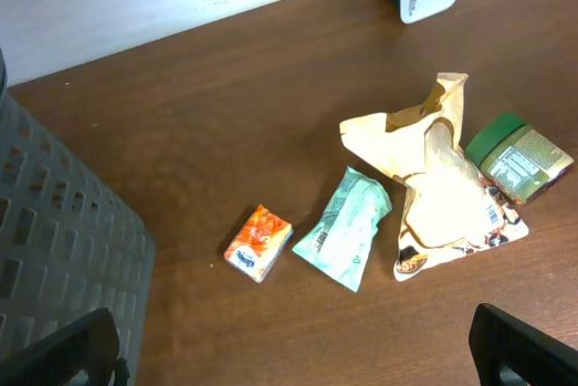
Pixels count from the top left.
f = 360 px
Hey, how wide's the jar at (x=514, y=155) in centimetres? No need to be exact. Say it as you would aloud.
Nine centimetres.
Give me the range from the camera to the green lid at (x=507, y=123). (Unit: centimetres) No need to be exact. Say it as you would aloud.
Thirty-seven centimetres.
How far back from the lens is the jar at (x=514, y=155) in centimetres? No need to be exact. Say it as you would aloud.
Thirty-six centimetres.
